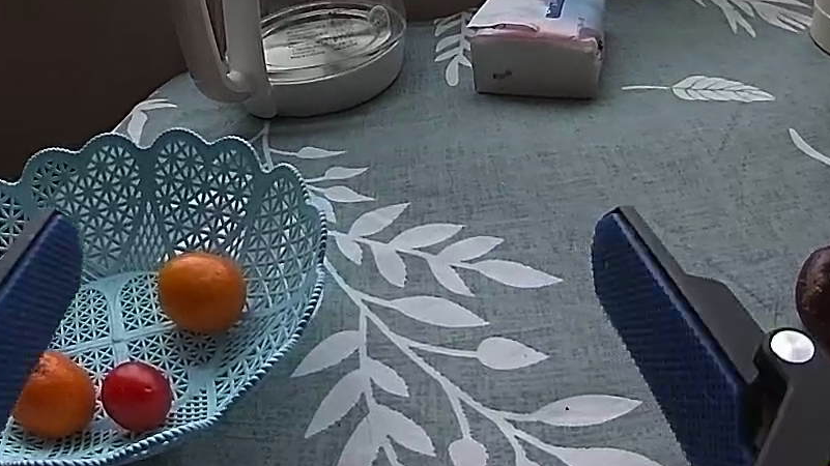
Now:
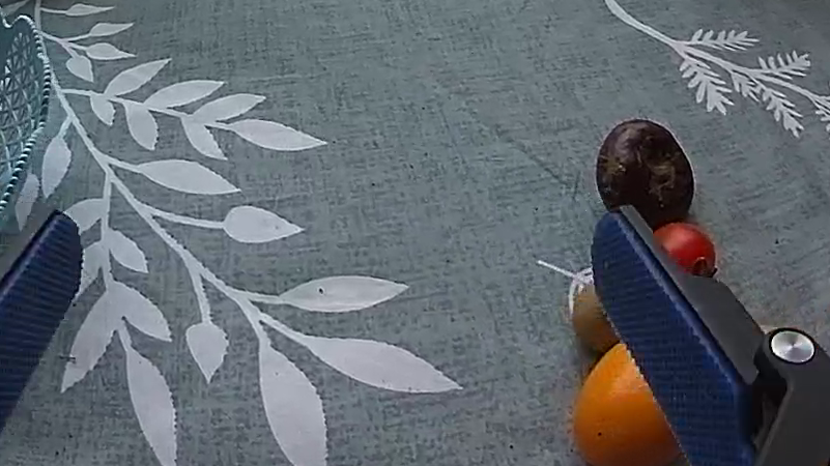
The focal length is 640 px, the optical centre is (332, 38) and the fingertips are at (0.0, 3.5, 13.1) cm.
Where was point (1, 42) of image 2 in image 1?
[257, 185]
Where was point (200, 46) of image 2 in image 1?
[436, 191]
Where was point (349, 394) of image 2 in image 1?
out of view
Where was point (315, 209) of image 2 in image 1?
[558, 339]
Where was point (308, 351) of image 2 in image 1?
[558, 460]
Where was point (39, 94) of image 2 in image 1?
[306, 236]
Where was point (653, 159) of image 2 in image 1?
out of view
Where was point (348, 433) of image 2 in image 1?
out of view
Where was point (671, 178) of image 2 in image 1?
out of view
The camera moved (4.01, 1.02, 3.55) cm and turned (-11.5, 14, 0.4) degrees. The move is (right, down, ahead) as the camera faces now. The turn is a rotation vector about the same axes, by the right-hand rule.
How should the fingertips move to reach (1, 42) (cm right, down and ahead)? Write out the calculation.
In image 1: (257, 185)
Lens distortion: too large to triangulate
Depth ≈ 26.7 cm
Right of the camera ≈ -15.3 cm
Down from the camera ≈ 0.2 cm
Offset = (right, down, depth) - fingertips = (-15.3, 0.2, 26.7) - (0.0, 3.5, 13.1) = (-15.3, -3.3, 13.6) cm
Would the fingertips close on that exact spot? no
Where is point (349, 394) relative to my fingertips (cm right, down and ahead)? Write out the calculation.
In image 1: out of view, so can't triangulate
Depth ≈ 17.2 cm
Right of the camera ≈ 0.5 cm
Down from the camera ≈ 10.8 cm
Offset = (right, down, depth) - fingertips = (0.5, 10.8, 17.2) - (0.0, 3.5, 13.1) = (0.5, 7.3, 4.1) cm
Would the fingertips close on that exact spot? no
